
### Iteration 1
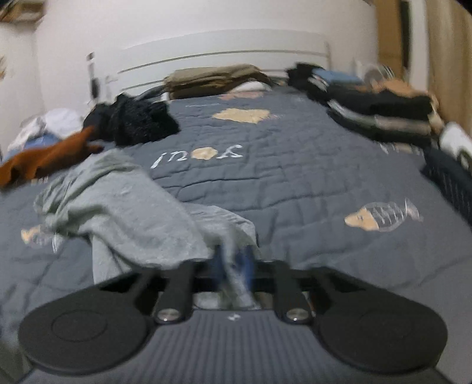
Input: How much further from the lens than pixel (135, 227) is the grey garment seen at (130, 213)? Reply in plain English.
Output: The range offset of the grey garment seen at (130, 213) beyond pixel (135, 227) is 0.1 feet.

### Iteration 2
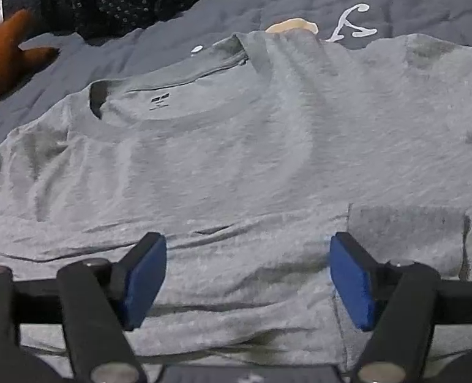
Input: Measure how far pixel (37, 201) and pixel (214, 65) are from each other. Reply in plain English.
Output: The segment joining pixel (37, 201) and pixel (214, 65) has a length of 0.7 feet.
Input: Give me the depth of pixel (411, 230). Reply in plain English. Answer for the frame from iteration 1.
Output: In camera coordinates, pixel (411, 230) has a depth of 0.7 feet.
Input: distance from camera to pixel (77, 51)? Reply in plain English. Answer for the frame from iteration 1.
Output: The photo places pixel (77, 51) at a depth of 4.3 feet.

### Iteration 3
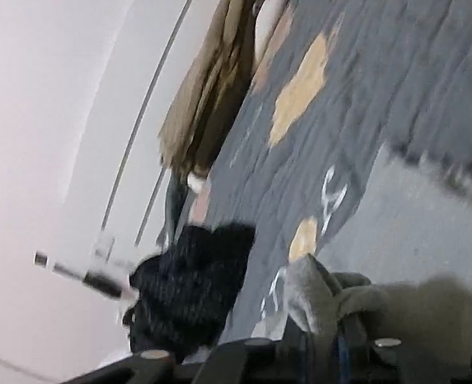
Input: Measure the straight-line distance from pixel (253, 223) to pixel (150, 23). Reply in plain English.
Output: In the real scene, pixel (253, 223) and pixel (150, 23) are separated by 3.8 feet, point to point.
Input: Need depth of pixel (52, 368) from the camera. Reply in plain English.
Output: In camera coordinates, pixel (52, 368) has a depth of 7.9 feet.
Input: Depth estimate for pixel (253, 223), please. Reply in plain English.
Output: In this image, the depth of pixel (253, 223) is roughly 2.5 feet.
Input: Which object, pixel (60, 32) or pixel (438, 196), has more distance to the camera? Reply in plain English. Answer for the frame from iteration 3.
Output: Of pixel (60, 32) and pixel (438, 196), the more remote from the camera is pixel (60, 32).
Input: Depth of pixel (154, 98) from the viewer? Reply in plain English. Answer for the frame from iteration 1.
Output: Pixel (154, 98) is at a depth of 4.5 feet.
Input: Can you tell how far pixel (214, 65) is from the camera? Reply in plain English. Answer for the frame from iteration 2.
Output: Pixel (214, 65) appears at a camera distance of 1.4 feet.
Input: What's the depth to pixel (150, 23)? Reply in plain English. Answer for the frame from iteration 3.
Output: The distance from the camera to pixel (150, 23) comes out to 5.4 feet.
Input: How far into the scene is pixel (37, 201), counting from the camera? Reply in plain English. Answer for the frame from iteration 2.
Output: From the lens, pixel (37, 201) is about 1.1 feet away.
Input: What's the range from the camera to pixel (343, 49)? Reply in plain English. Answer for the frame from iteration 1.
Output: Along the camera's viewing axis, pixel (343, 49) is 4.5 feet out.
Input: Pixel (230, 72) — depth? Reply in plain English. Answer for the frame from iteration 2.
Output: Pixel (230, 72) lies at roughly 1.3 feet from the camera.
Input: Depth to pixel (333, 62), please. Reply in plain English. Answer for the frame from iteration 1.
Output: The z-distance from the camera to pixel (333, 62) is 4.7 feet.
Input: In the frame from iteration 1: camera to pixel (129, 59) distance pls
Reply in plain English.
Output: Measured from the camera, pixel (129, 59) is 4.6 feet away.
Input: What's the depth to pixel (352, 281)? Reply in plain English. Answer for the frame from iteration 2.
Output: Measured from the camera, pixel (352, 281) is 0.4 feet away.
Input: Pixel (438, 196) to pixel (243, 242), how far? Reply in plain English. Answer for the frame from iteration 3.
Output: A string stretched from pixel (438, 196) to pixel (243, 242) would measure 1.6 feet.
